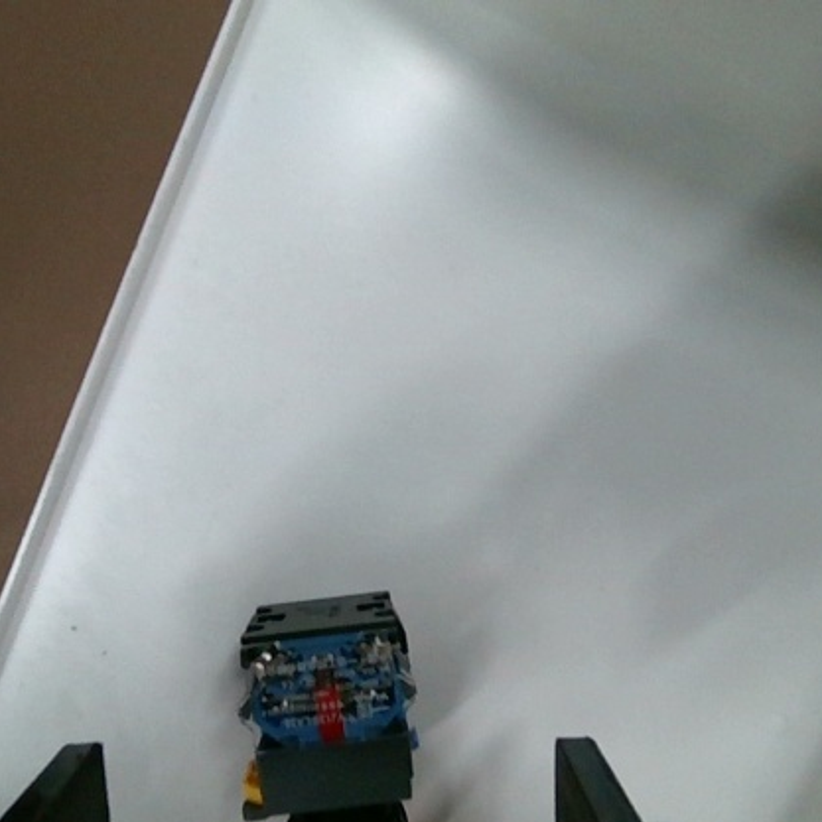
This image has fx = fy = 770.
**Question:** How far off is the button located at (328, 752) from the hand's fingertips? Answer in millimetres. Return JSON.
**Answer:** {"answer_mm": 1}

